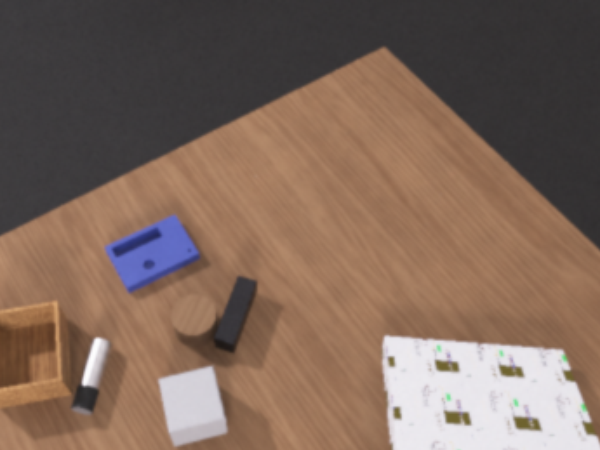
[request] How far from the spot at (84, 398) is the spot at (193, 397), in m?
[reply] 0.109 meters.
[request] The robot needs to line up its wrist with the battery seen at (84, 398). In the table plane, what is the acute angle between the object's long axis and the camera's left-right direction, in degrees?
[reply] 82 deg.
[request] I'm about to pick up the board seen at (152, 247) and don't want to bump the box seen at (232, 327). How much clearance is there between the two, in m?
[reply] 0.054 meters.
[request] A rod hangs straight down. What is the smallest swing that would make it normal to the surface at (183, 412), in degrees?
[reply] 0 deg.
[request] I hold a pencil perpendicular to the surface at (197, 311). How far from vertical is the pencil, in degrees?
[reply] 0 deg.
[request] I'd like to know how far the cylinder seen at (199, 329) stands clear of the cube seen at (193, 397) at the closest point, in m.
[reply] 0.042 meters.
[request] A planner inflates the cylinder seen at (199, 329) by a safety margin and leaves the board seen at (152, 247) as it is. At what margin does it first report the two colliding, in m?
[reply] 0.047 meters.
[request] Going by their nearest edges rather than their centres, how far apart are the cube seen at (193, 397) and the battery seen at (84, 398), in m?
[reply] 0.061 meters.
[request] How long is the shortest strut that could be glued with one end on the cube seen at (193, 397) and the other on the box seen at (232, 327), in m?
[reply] 0.035 meters.
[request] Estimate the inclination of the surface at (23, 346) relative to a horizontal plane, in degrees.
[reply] 0 deg.
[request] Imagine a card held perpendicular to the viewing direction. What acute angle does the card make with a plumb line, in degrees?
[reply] 57 deg.
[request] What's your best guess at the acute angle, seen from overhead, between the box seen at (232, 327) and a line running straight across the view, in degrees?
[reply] 74 deg.
